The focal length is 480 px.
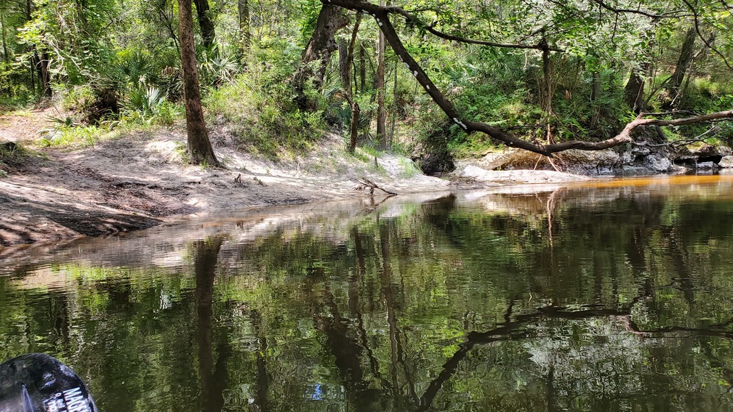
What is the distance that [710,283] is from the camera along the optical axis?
3.82m

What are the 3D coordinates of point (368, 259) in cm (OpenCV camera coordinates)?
(2, 60, 532)

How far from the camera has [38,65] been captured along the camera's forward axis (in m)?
20.1

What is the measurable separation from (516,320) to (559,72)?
2039 cm

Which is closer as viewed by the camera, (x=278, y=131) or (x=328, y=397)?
(x=328, y=397)

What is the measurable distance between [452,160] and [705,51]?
536 inches

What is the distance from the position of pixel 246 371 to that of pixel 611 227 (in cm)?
617

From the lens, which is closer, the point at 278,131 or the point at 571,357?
the point at 571,357

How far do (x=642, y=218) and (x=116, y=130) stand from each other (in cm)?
1355

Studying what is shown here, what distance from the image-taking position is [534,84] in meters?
24.0

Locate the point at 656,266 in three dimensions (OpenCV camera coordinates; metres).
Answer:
(2.72, 0.57, 4.49)

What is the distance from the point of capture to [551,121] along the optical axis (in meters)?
3.68

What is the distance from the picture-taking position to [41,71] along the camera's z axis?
1983cm

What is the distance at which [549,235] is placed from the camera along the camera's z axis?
650 centimetres

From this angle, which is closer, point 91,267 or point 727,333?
point 727,333

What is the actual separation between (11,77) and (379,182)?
57.3 ft

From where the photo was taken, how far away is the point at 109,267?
17.3 feet

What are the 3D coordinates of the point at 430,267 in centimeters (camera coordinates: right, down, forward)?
(64, 62, 479)

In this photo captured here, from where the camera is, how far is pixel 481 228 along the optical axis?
7344mm

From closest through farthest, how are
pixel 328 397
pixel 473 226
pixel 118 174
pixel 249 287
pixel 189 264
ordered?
1. pixel 328 397
2. pixel 249 287
3. pixel 189 264
4. pixel 473 226
5. pixel 118 174

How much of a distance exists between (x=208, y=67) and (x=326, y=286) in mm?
13827

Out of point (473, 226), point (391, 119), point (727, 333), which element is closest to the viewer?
point (727, 333)

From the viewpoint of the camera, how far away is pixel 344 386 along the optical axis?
237 centimetres
